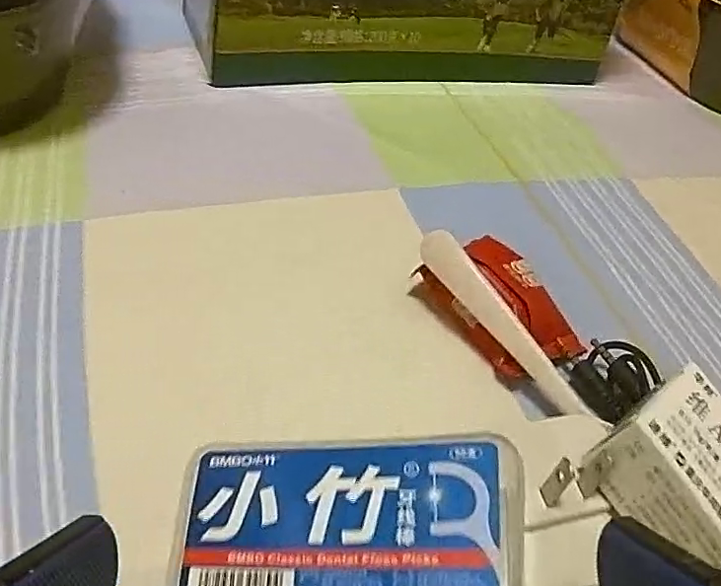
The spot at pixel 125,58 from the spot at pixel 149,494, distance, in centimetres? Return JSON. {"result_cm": 29.9}
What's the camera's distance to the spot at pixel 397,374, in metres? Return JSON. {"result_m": 0.258}
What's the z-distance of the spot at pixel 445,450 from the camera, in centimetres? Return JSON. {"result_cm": 16.7}
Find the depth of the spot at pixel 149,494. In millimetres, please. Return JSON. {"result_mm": 205}
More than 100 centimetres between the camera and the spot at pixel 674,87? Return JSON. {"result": false}
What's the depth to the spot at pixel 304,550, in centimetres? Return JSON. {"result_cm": 15.8}
